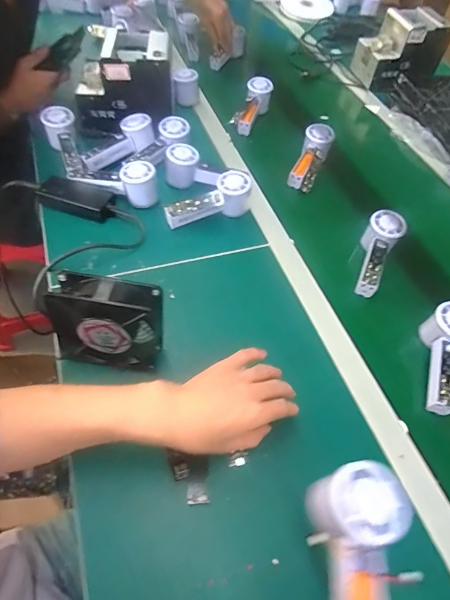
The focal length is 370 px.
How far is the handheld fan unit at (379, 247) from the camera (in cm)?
61.1
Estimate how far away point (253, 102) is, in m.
0.820
